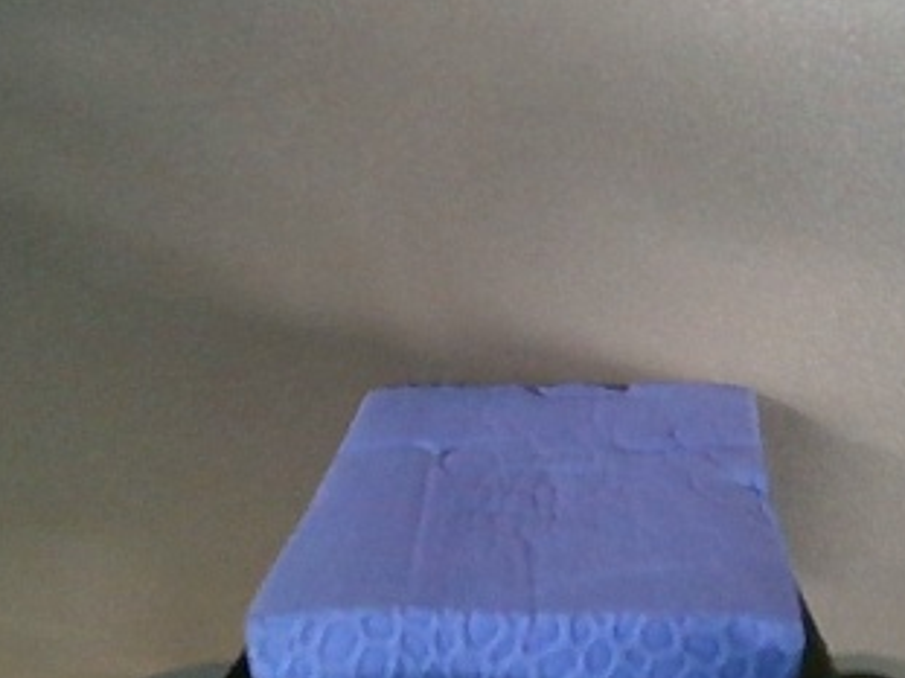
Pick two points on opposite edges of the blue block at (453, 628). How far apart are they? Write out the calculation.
Actual size ≈ 5.5 cm
Edge pixels: (248, 628), (801, 628)
Apparent size = 801 - 248 = 553 px
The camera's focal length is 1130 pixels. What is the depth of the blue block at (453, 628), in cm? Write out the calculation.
Distance from the camera = focal length · actual size / apparent size = 1130 · 5.5 / 553 = 11.2 cm
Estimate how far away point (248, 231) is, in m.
0.164
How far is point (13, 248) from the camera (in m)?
0.167
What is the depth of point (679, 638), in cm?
11.0
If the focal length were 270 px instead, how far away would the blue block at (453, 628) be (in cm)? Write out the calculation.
Distance from the camera = focal length · actual size / apparent size = 270 · 5.5 / 553 = 2.7 cm
